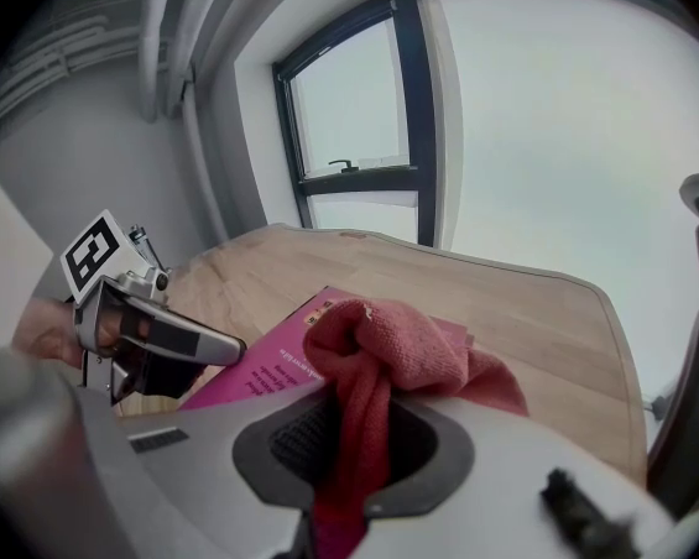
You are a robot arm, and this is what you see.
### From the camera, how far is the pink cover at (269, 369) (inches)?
Maybe 5.2 in.

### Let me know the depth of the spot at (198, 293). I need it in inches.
Close to 17.1 in.

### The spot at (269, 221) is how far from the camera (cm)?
I'd say 115.5 cm.

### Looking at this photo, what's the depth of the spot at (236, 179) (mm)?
About 1202 mm from the camera.

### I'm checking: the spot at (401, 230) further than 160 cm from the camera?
no

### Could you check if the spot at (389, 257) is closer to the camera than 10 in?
no

